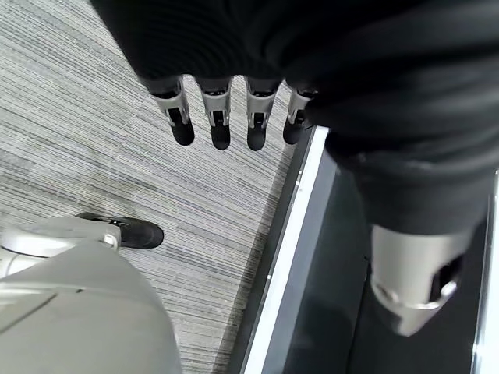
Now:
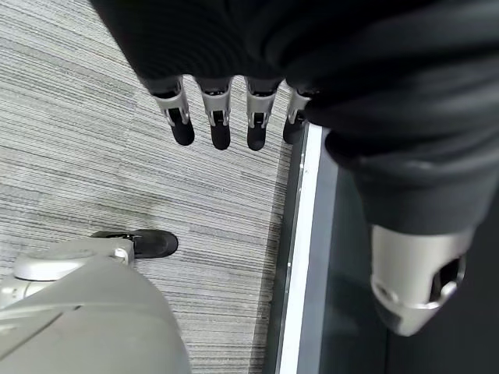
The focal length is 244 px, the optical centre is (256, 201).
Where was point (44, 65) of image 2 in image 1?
[62, 36]
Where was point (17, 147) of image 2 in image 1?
[18, 112]
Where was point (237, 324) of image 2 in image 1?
[207, 327]
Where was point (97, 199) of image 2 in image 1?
[90, 180]
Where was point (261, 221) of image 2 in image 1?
[248, 229]
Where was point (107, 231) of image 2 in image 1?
[94, 214]
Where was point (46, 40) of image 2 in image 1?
[68, 12]
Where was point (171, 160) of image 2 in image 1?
[171, 154]
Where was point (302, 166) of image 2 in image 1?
[297, 183]
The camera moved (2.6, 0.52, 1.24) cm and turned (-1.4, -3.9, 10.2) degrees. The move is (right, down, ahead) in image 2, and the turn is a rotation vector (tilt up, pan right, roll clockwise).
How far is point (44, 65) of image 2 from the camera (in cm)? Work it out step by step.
Match in image 1: (62, 36)
Lens distortion: small
With the camera's turn undone = (62, 36) rotated by (1.4, 3.9, -10.2) degrees = (60, 71)
Parallax in x = 60 - 44 = 16 px
Pixels from centre = 60 - 256 = -196 px
Depth = (focal length * move right - pixels from centre * move ahead) / parallax = (244 * 2.6 - (-196) * 1.24) / 16 = (634.4 - (-243.04)) / 16 = 877.44 / 16 = 54.8 cm
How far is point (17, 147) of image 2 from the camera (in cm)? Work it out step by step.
Match in image 1: (18, 112)
Lens distortion: small
With the camera's turn undone = (18, 112) rotated by (1.4, 3.9, -10.2) degrees = (35, 151)
Parallax in x = 35 - 17 = 18 px
Pixels from centre = 35 - 256 = -221 px
Depth = (focal length * move right - pixels from centre * move ahead) / parallax = (244 * 2.6 - (-221) * 1.24) / 18 = (634.4 - (-274.04)) / 18 = 908.44 / 18 = 50.5 cm
